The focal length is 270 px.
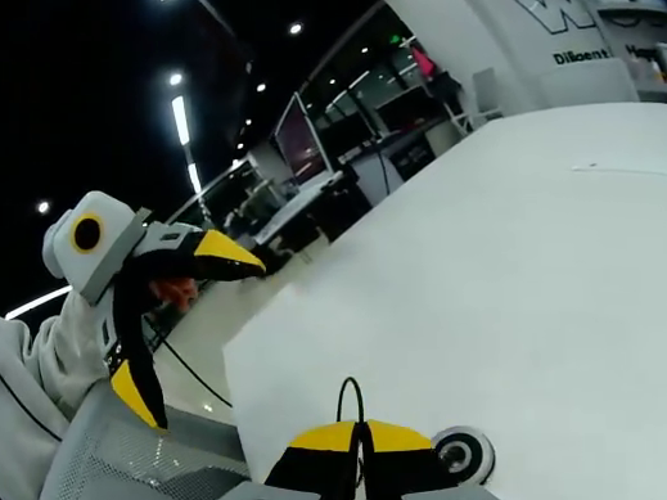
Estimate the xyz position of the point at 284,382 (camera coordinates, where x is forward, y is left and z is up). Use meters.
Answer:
(0.288, 0.060, -0.152)

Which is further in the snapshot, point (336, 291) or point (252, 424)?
point (336, 291)

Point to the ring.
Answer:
[350, 402]

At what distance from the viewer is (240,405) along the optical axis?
0.974 ft

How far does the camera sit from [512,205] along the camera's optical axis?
30.9cm

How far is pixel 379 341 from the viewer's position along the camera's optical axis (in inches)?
10.00

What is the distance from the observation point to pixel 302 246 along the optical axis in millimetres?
3840

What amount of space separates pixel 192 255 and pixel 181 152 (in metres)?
4.51

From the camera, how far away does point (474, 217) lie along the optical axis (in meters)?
0.34

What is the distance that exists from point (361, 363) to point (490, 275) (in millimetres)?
153

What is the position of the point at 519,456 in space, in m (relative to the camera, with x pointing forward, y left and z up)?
(0.090, -0.102, -0.112)

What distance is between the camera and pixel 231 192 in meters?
3.84

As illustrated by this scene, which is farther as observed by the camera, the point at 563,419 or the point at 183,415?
the point at 183,415

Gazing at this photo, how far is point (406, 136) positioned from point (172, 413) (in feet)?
7.29

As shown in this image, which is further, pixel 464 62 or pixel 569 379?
pixel 464 62

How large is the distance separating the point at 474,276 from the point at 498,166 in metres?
0.33

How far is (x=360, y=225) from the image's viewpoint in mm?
607

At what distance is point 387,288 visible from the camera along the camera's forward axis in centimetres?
32.5
